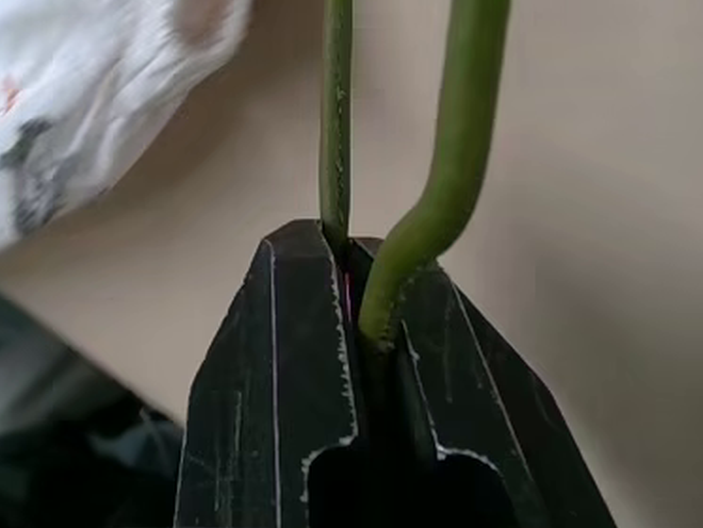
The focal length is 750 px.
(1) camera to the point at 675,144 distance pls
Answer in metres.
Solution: 0.123 metres
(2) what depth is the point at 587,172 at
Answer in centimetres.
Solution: 12.9 centimetres
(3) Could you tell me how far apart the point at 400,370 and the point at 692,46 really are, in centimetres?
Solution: 8.6 centimetres
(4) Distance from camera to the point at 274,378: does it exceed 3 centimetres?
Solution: yes
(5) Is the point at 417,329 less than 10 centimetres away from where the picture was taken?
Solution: yes
